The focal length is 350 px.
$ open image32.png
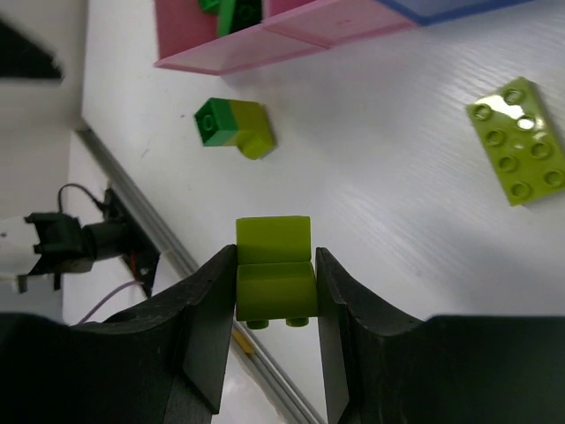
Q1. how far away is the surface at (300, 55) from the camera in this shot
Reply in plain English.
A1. In this image, the depth of the surface at (300, 55) is roughly 11.8 in.

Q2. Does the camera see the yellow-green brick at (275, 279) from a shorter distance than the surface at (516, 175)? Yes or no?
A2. yes

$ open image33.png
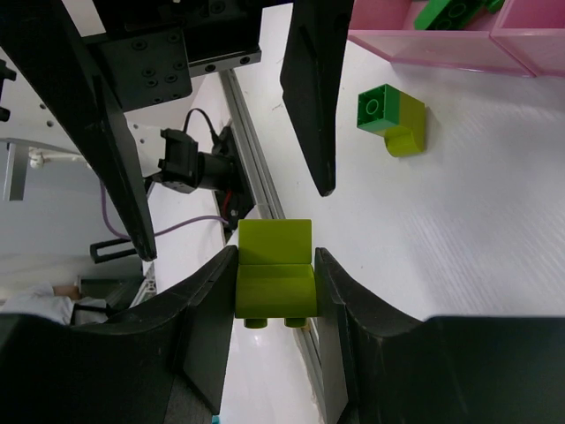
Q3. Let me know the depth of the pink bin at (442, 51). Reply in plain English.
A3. The pink bin at (442, 51) appears at a camera distance of 10.6 in.

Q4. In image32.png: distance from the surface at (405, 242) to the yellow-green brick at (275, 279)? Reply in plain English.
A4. The distance of the surface at (405, 242) from the yellow-green brick at (275, 279) is about 6.0 in.

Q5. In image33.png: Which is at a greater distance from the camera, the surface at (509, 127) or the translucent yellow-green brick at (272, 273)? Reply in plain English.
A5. Looking at the surface at (509, 127) and the translucent yellow-green brick at (272, 273), the one further back is the surface at (509, 127).

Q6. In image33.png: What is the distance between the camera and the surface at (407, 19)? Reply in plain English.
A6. From the lens, the surface at (407, 19) is about 13.8 in away.

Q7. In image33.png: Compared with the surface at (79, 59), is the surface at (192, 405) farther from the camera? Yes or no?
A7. no

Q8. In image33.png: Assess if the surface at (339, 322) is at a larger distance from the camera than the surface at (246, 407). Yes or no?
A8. no

